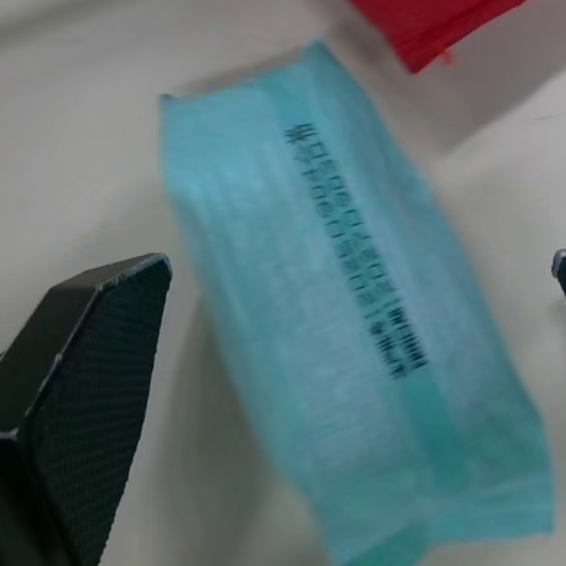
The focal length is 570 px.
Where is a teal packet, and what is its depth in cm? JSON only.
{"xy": [385, 401], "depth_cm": 9.1}
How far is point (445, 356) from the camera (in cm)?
9.4
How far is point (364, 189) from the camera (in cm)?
10.5
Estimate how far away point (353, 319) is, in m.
0.095
